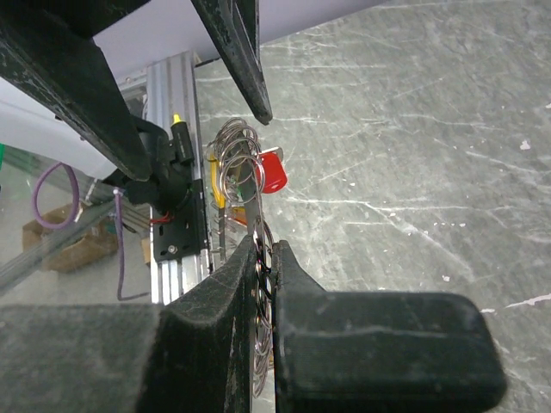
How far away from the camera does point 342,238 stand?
1.445ft

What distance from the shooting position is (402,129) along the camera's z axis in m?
0.478

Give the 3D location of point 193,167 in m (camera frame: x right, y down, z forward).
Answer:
(-0.140, -0.058, 0.534)

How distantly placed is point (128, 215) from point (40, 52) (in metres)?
0.456

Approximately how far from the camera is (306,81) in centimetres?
54.8

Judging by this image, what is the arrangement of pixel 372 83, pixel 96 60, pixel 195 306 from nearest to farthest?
pixel 195 306 → pixel 96 60 → pixel 372 83

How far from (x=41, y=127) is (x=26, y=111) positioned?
1.8 cm

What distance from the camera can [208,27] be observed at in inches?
4.55

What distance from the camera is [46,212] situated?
22.88 inches

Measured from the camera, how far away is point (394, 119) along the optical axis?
486 millimetres

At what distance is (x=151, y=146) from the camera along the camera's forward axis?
40.3 cm

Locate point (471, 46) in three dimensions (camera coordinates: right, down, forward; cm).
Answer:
(28.3, -23.5, 50.1)

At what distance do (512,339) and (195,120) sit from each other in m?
0.530

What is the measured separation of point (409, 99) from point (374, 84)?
0.058 m

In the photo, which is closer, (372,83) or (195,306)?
(195,306)

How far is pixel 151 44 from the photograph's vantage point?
61.4 cm

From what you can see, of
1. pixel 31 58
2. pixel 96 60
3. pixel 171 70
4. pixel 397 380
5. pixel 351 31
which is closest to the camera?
pixel 397 380

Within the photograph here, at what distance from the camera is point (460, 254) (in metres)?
0.401

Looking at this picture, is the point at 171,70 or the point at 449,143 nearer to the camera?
the point at 449,143

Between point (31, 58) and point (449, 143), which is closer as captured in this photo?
point (31, 58)

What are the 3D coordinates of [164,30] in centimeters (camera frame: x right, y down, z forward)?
(-20.9, -30.8, 59.5)

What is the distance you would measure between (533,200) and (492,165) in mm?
62

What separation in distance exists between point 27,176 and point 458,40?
30.47 inches
